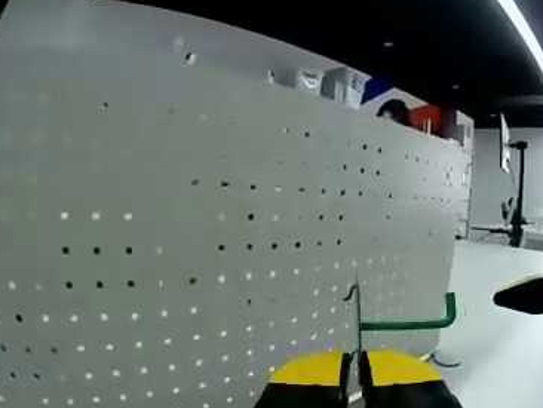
How far away does the point at (293,402) sit from the point where this was shot?
A. 4.7 cm
B. 7.3 cm
Answer:
B
How far away does the point at (288,303) sit from the point where this was shot?
A. 29.6 cm
B. 17.1 cm
Answer:
A
How far away does the point at (515,235) sit from the point where this was shot?
A. 352.5 cm
B. 39.4 cm
C. 81.8 cm
D. 169.9 cm
Answer:
D
